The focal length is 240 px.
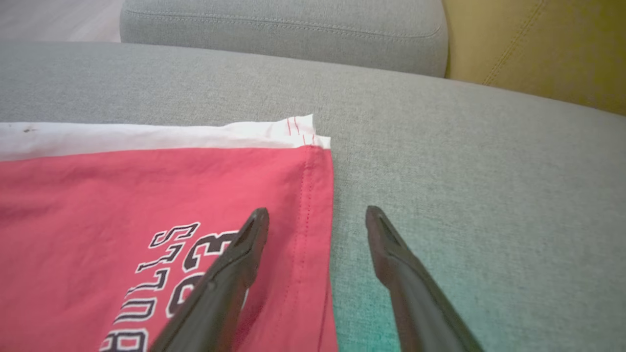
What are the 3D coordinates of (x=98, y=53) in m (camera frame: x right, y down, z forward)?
(-0.214, -0.142, 0.229)

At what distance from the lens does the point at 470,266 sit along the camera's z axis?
0.126 meters

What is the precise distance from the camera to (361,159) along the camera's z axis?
159mm

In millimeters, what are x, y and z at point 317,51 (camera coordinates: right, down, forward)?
(6, -212, 352)

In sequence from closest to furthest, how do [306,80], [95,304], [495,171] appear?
[95,304] < [495,171] < [306,80]

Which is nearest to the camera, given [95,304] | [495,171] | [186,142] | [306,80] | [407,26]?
[95,304]

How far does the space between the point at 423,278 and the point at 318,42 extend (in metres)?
0.369

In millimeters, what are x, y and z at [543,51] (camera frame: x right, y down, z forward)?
(273, -171, 269)

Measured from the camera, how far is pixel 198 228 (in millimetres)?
112

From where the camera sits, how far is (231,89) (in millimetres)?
198

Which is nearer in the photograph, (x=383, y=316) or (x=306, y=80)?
(x=383, y=316)

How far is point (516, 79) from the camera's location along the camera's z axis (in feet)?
1.004

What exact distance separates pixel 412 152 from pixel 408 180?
0.084 ft

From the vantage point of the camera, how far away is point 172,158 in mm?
135

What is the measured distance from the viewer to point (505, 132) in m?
0.186

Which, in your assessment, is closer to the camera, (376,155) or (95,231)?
(95,231)

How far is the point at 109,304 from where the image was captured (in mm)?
96

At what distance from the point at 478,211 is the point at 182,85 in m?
0.237

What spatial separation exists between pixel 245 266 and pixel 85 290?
7.9cm

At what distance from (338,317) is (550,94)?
40.0 cm

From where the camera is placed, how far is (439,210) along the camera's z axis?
142mm

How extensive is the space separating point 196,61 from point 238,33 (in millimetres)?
167
